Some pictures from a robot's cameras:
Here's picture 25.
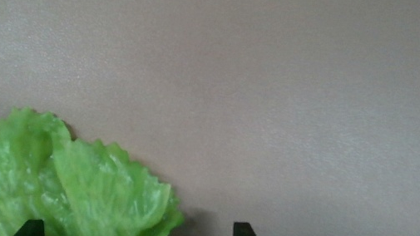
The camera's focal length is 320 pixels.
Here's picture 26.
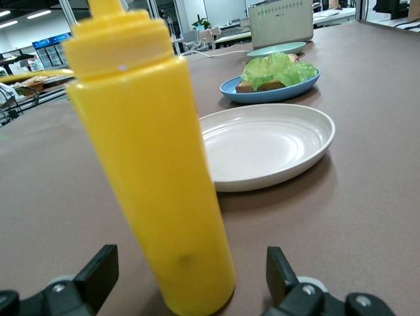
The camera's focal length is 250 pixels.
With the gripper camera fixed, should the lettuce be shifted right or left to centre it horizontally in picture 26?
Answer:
left
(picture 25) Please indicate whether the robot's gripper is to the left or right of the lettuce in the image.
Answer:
right
